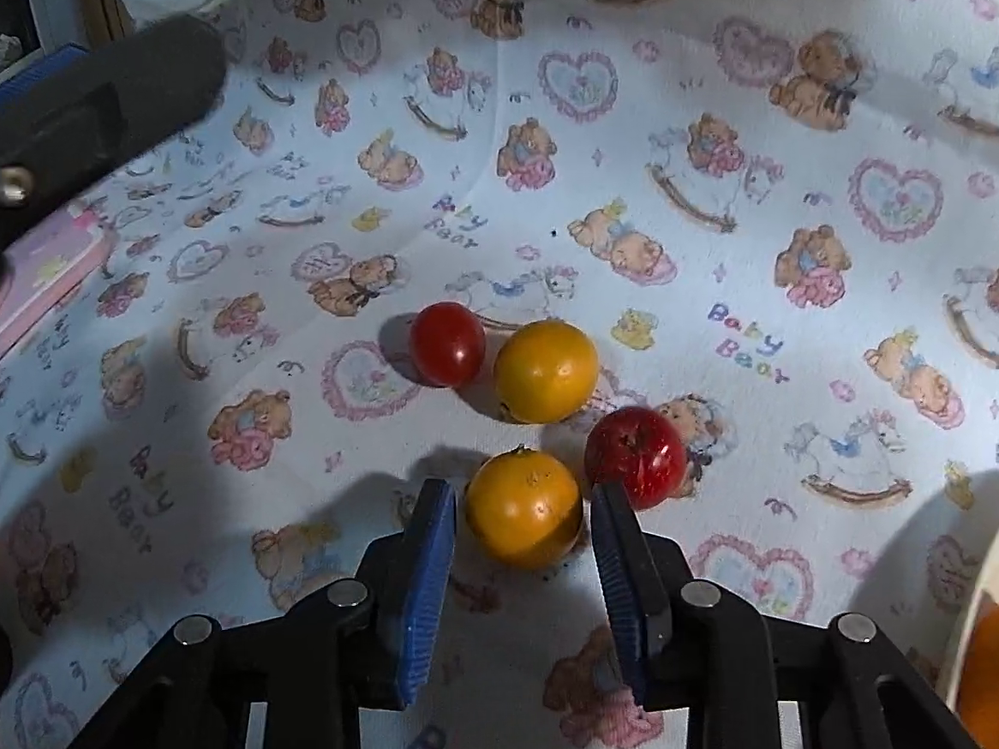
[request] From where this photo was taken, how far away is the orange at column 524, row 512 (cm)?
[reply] Approximately 11.2 cm
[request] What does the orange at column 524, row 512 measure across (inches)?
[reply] Approximately 1.0 in
